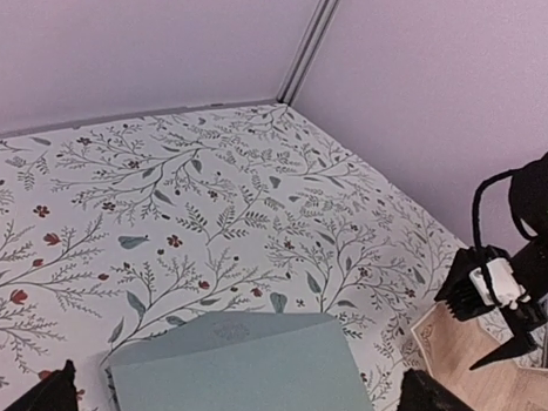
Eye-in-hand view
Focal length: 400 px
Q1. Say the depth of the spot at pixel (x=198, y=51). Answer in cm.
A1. 61.5 centimeters

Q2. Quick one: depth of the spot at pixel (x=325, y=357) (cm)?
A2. 34.9 centimeters

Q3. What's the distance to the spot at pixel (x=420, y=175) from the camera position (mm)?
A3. 787 millimeters

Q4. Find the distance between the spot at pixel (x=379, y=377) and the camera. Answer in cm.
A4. 37.7 centimeters

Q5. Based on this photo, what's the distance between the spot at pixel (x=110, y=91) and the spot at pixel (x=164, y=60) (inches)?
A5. 3.9 inches

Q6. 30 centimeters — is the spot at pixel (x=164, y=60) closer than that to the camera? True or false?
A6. False

